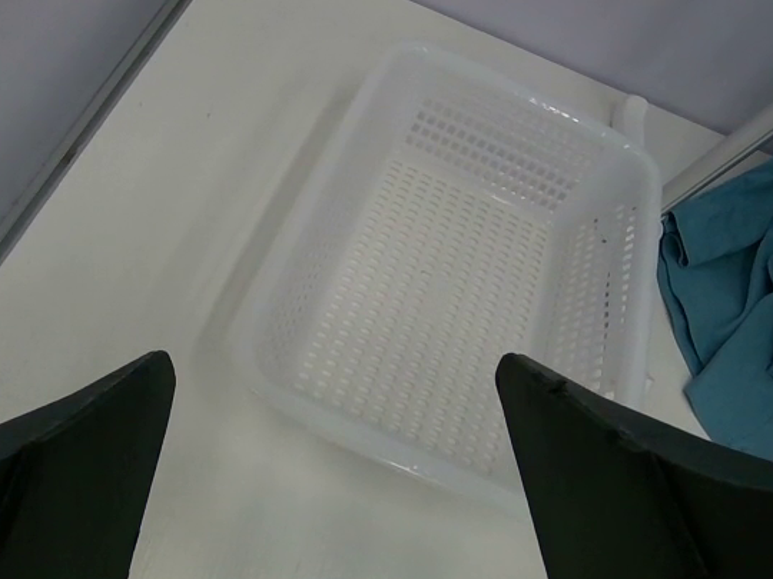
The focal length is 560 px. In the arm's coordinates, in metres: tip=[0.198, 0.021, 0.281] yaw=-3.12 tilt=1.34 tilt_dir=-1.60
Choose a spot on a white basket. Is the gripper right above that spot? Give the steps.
White basket: at (318, 235)
Where the gripper would land: (254, 498)
Gap right in the picture ≈ 0.026 m
Gap up in the picture ≈ 0.173 m
Picture right, in the arm's axes = (cos(yaw), sin(yaw)) = (cos(-3.12), sin(-3.12)) = (-1.000, -0.022)
Picture up, in the arm's axes = (-sin(yaw), cos(yaw)) = (0.022, -1.000)
Move = gap right × picture right + gap up × picture up = 0.026 × (-1.000, -0.022) + 0.173 × (0.022, -1.000) = (-0.022, -0.174) m
New position = tip + move = (0.198, 0.021) + (-0.022, -0.174) = (0.176, -0.153) m
Length of the move = √((-0.022)² + (-0.174)²) = 0.175 m
Lined up (within 0.02 m)? 0.175 ≥ 0.02, so no
